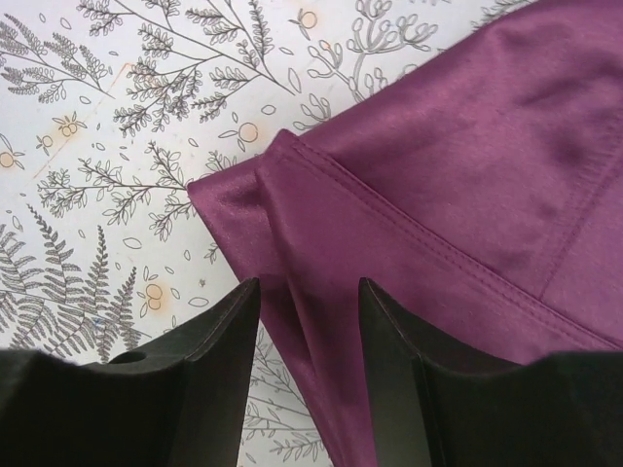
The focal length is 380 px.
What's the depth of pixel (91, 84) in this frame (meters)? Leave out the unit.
0.186
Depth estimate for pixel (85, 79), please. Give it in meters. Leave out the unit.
0.186
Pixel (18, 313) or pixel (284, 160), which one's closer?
pixel (284, 160)
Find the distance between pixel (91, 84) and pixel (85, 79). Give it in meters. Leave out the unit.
0.004
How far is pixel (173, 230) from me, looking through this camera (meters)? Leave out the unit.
0.188
